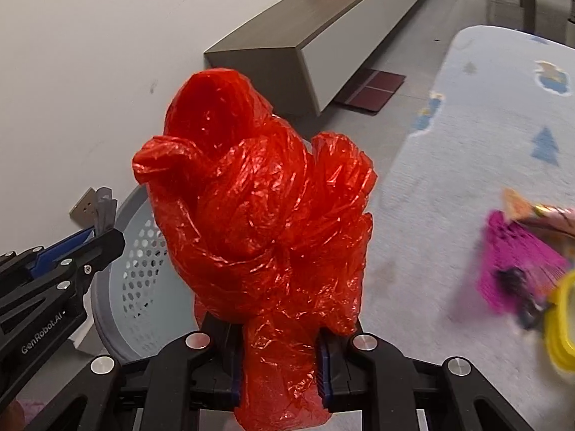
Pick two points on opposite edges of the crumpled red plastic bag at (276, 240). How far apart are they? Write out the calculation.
Physical span: about 5.5 cm
Edges: (183, 280), (367, 203)
Span in pixels = sqrt((367 - 183)^2 + (280 - 203)^2) = 199 px
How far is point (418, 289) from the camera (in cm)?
19.0
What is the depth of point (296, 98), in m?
0.732
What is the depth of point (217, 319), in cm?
8.8
